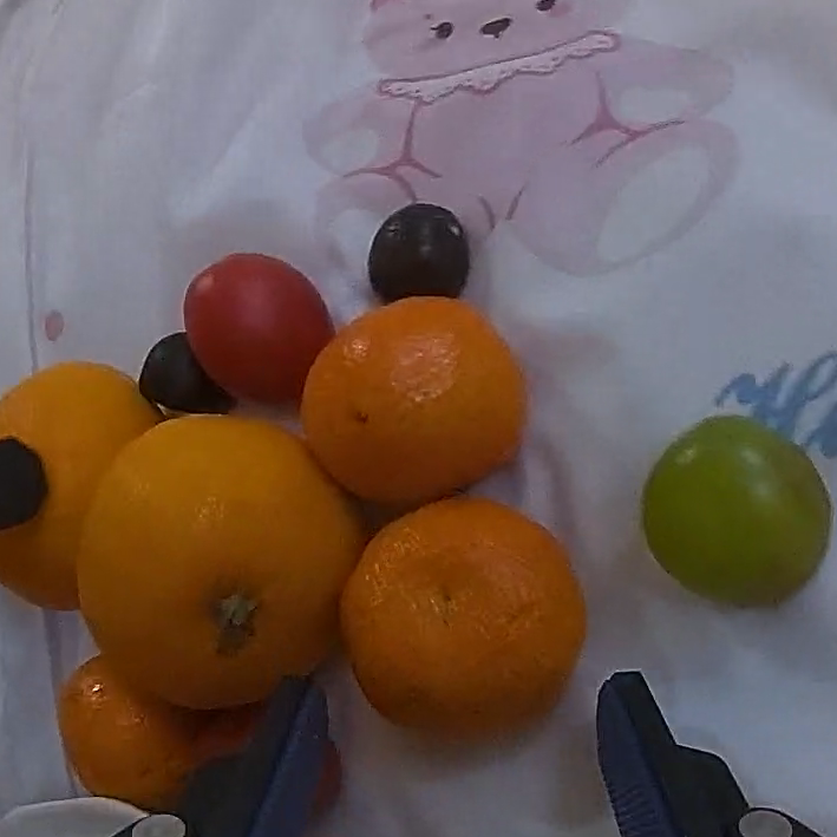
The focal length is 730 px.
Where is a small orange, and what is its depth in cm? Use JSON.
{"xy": [416, 392], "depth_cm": 12.7}
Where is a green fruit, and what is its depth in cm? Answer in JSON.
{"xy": [737, 509], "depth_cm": 10.6}
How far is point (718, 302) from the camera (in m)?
0.129
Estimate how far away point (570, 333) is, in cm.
14.2
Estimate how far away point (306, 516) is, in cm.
13.3
